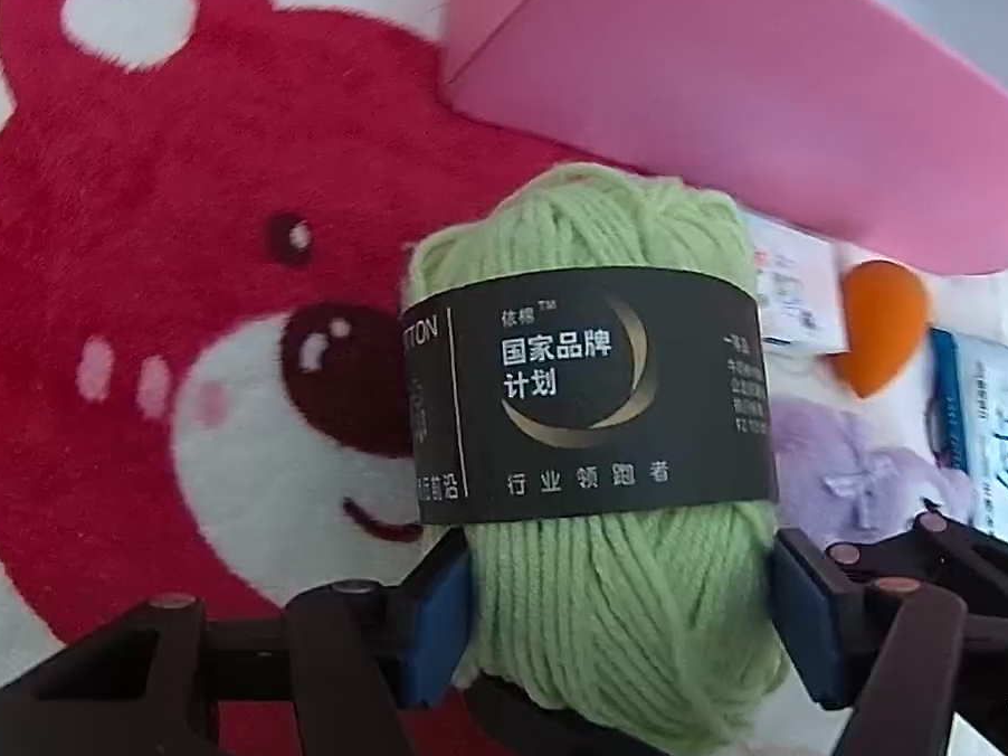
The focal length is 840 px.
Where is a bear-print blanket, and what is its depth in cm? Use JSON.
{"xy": [86, 131], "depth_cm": 17.0}
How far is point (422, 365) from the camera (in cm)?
14.6
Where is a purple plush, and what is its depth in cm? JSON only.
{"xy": [844, 490], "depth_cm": 25.5}
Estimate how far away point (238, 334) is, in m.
0.182
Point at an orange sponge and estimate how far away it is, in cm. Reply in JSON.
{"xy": [881, 298], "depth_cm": 30.5}
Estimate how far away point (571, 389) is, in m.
0.137
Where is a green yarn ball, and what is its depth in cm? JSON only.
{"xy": [633, 621], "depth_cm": 13.0}
